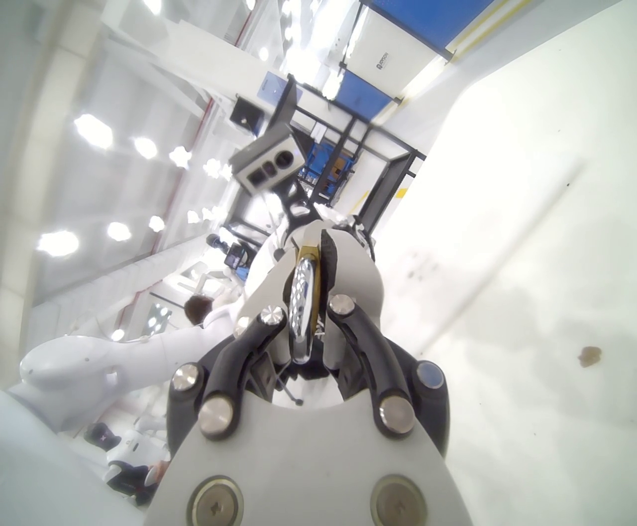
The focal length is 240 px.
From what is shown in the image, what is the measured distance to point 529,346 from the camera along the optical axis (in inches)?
6.97

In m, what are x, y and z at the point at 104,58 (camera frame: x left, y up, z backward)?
(2.613, 2.374, -2.659)

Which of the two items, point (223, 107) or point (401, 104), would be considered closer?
point (401, 104)

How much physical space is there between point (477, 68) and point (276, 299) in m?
2.573

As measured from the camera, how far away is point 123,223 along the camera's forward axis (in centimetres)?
405.2

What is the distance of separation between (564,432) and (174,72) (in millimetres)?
4657

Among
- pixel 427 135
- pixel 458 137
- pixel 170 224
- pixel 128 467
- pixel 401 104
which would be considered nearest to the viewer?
pixel 458 137

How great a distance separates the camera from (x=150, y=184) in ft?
13.811

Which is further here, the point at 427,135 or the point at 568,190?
the point at 427,135

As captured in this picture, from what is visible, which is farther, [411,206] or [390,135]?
[390,135]

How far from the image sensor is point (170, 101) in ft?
12.606

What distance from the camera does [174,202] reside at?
189.76 inches

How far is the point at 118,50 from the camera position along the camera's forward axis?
2.765 metres

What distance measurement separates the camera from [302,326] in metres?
0.091

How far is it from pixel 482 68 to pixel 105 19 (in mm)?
3779

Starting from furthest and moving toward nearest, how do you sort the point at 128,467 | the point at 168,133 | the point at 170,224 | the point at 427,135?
the point at 170,224
the point at 168,133
the point at 427,135
the point at 128,467

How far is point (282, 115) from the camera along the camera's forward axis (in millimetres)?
1120

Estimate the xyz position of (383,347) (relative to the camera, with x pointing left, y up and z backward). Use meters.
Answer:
(-0.021, -0.031, -0.076)

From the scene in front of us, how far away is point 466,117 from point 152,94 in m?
4.692

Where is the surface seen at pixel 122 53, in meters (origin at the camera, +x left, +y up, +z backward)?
(2.508, 2.559, -2.827)

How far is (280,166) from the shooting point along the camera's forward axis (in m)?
0.216

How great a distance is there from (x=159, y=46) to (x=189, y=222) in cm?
330.0

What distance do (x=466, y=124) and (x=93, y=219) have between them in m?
4.815
